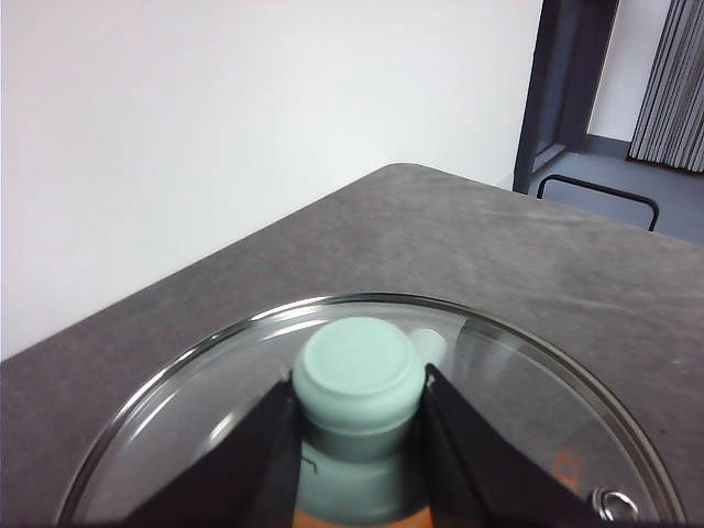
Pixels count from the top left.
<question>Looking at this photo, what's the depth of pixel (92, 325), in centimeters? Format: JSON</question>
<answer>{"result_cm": 54.1}</answer>
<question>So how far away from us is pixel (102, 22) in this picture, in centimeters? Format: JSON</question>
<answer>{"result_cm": 46.0}</answer>
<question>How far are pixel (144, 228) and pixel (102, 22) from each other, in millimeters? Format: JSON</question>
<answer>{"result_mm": 214}</answer>
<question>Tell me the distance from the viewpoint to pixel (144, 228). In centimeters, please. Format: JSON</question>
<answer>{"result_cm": 57.3}</answer>
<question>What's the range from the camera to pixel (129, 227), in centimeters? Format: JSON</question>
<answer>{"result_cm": 55.8}</answer>
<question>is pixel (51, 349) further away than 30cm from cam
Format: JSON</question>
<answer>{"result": true}</answer>
